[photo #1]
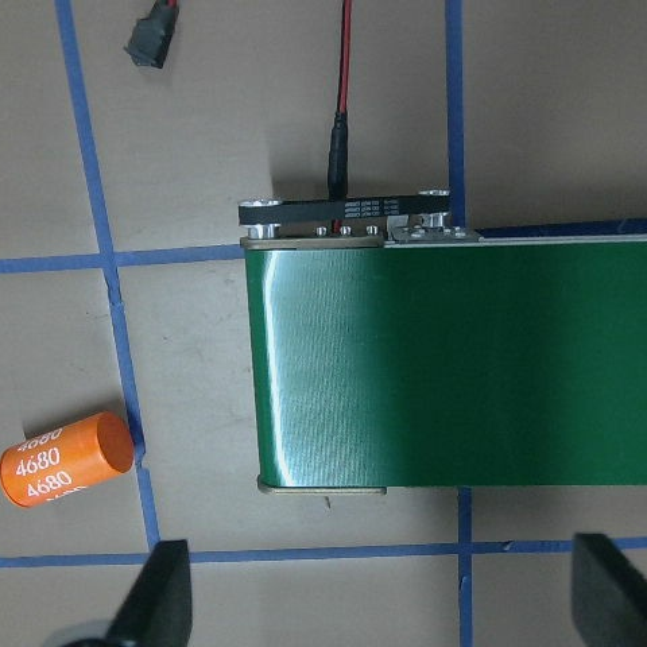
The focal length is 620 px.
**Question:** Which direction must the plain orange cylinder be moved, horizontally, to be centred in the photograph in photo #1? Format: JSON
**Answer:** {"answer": "right"}

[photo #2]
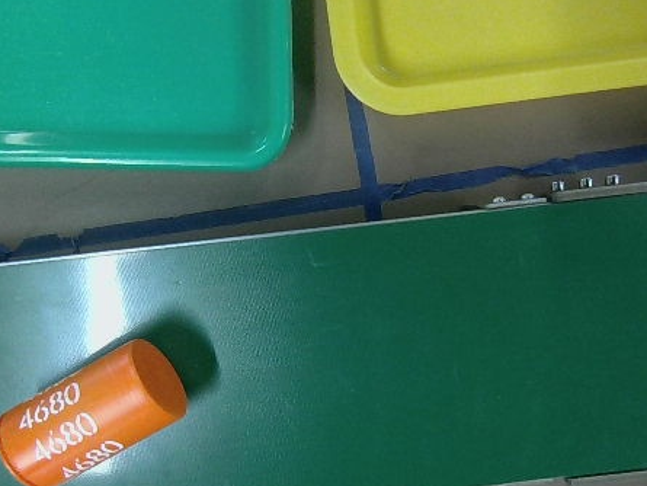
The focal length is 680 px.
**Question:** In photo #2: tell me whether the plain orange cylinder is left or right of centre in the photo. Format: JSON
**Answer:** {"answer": "left"}

